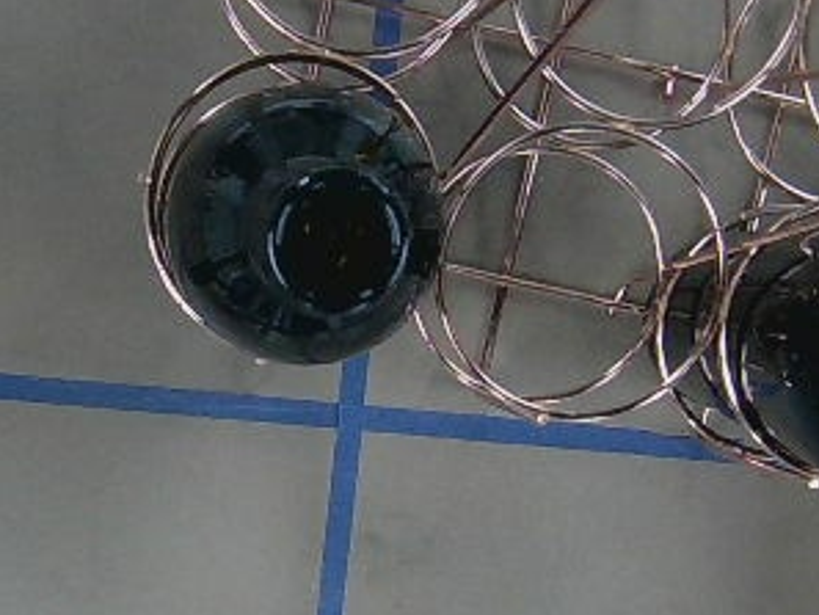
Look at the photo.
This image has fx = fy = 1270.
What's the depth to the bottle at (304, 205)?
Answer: About 22.2 centimetres
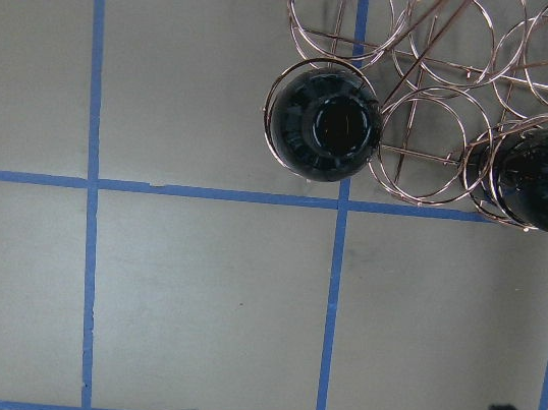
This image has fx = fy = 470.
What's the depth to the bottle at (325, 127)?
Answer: About 20.0 centimetres
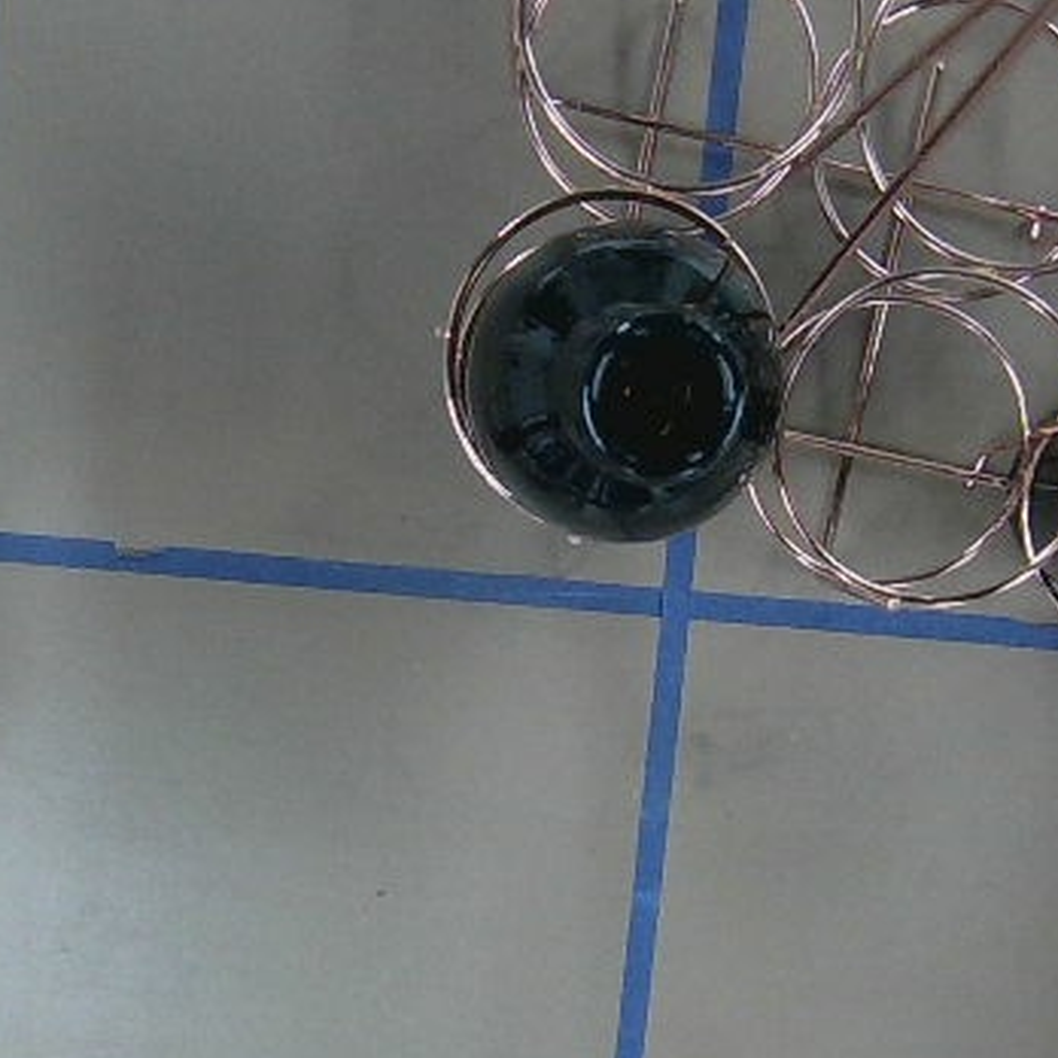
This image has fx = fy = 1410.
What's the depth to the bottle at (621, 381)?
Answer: About 21.3 centimetres
